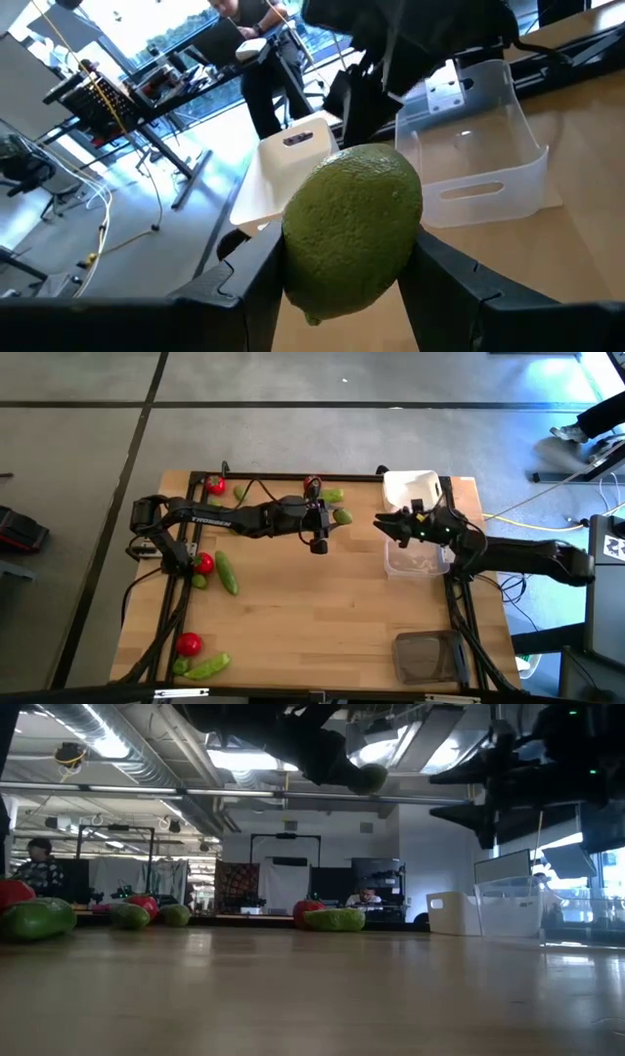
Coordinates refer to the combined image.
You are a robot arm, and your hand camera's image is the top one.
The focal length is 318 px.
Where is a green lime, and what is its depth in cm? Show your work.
Position in the image: (353, 230)
Edges: (302, 186), (394, 278)
Size in pixels = sqrt((394 - 302)^2 + (278 - 186)^2) = 130 px
Physical size: about 3.6 cm
Depth = focal length * physical size / size in pixels = 318 * 3.6 / 130 = 8.8 cm
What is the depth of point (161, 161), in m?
3.592
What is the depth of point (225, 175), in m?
2.658
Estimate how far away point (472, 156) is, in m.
0.407
